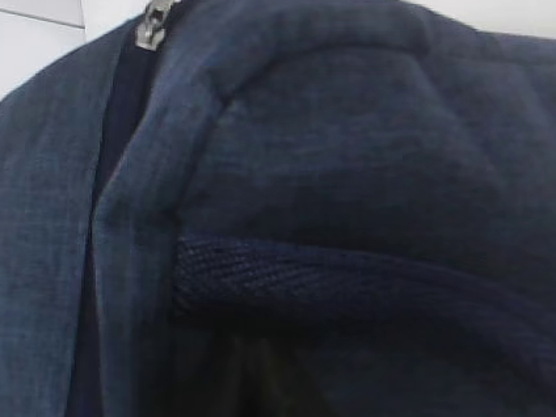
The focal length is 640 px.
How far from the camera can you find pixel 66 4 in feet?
1.704

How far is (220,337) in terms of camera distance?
4.23 inches

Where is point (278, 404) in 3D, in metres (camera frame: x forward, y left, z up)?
(0.090, 0.000, -0.027)

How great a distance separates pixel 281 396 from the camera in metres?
0.092

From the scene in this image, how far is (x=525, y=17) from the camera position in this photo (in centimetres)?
23.1

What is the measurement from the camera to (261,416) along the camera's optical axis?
0.089m

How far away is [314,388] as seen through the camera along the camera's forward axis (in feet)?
0.322

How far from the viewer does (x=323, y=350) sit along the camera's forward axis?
0.112 metres

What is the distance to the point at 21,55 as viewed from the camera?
19.14 inches

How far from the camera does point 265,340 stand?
0.109 m
